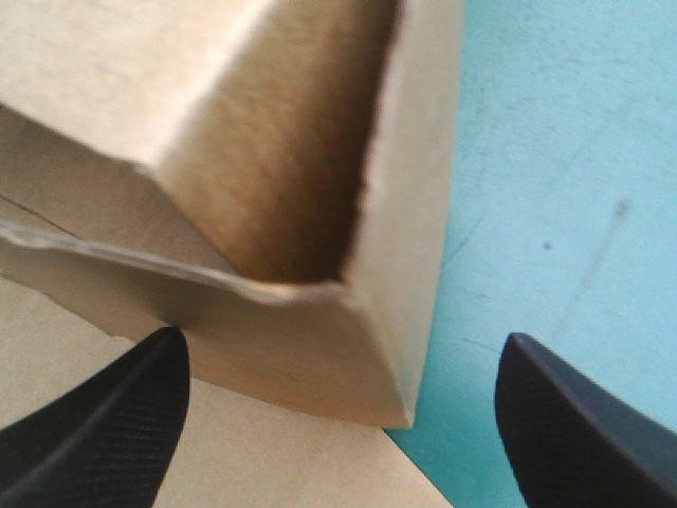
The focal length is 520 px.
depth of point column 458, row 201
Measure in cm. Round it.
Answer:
26 cm
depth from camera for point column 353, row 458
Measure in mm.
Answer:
230 mm
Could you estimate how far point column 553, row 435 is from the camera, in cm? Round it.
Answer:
9 cm
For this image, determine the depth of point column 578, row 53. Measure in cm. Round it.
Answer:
27 cm
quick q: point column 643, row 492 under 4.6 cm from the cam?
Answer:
No
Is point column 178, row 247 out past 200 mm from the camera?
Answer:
Yes
